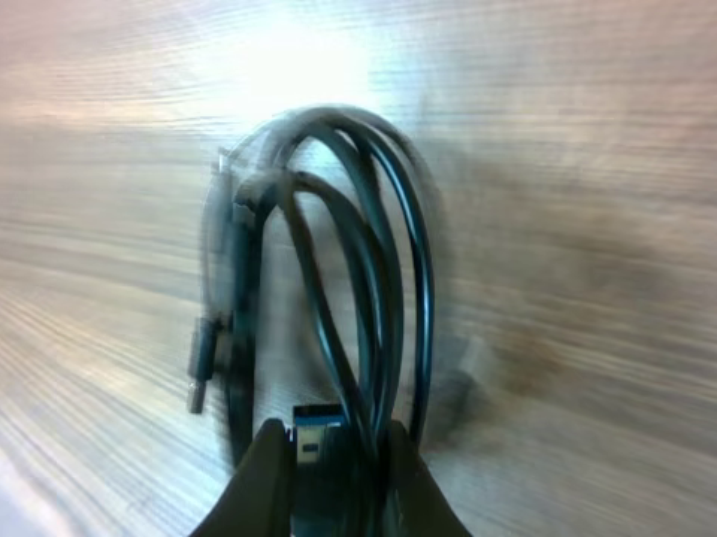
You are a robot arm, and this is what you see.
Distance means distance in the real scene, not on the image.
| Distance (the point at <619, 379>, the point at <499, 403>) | 3.5cm |
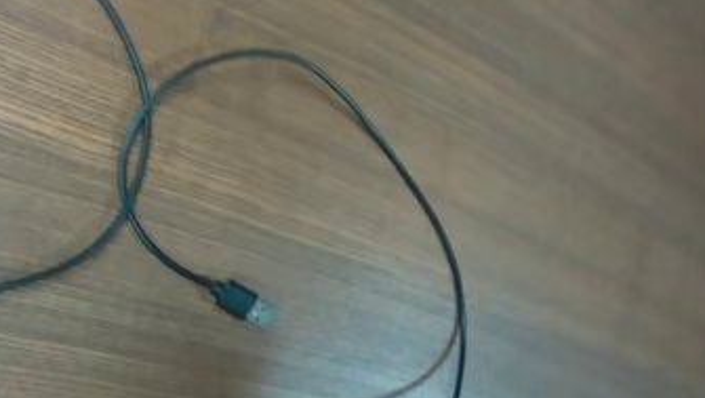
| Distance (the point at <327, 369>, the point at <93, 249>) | 14.3cm |
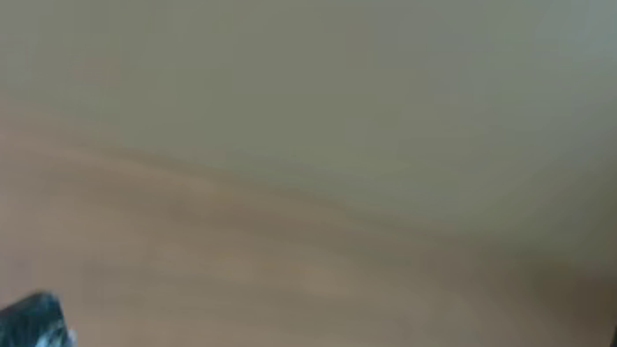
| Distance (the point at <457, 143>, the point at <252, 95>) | 28.5cm |
